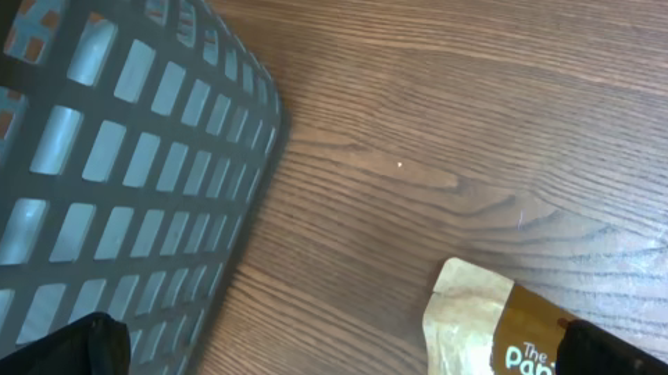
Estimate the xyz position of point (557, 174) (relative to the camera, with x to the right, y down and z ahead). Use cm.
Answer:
(15.0, -0.9, 29.9)

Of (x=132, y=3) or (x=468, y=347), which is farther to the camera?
(x=468, y=347)

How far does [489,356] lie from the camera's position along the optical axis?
0.26 m

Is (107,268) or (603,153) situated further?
(603,153)

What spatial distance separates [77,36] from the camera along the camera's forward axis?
0.517 feet

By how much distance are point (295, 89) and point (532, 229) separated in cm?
21.4

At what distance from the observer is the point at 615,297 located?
27.8 centimetres

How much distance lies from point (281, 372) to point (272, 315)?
0.04 m

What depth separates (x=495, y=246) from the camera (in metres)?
0.31

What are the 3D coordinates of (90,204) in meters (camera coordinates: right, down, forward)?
(-0.103, 0.007, 0.192)

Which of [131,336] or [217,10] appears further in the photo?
[217,10]

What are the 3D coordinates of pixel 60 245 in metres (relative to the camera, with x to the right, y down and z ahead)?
(-0.111, 0.023, 0.183)

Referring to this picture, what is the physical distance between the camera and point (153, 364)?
0.29 m

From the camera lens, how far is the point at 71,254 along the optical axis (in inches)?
7.51

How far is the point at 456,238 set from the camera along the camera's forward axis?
1.038 feet

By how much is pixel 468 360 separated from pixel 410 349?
5.9 cm

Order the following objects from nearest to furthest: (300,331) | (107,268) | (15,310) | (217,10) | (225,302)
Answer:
(15,310) → (107,268) → (300,331) → (225,302) → (217,10)

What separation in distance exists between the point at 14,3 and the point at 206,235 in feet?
0.60

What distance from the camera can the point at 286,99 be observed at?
379mm

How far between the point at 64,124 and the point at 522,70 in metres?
0.28

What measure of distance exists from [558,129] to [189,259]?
258mm

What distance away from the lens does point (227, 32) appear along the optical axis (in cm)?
25.4

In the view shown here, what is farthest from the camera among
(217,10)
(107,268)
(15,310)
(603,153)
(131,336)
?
(217,10)
